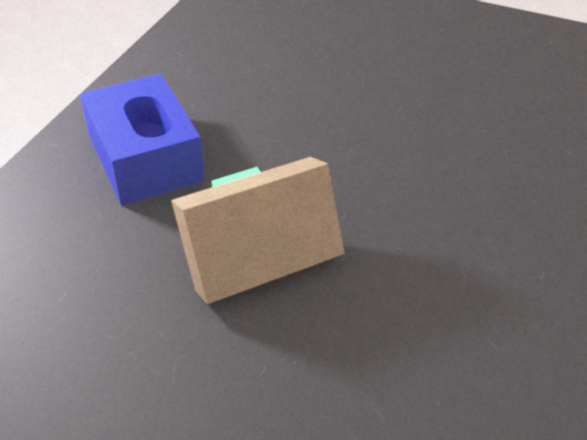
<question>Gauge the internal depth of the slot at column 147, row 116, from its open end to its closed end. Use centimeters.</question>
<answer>about 4 centimeters</answer>
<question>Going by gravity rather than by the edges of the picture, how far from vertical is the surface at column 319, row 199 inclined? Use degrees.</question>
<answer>about 28 deg</answer>
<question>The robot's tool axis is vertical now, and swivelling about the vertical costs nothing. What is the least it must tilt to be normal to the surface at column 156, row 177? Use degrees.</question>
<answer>about 90 deg</answer>
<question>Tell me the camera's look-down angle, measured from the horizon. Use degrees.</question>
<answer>about 45 deg</answer>
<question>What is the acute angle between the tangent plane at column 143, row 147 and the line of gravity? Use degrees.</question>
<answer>about 89 deg</answer>
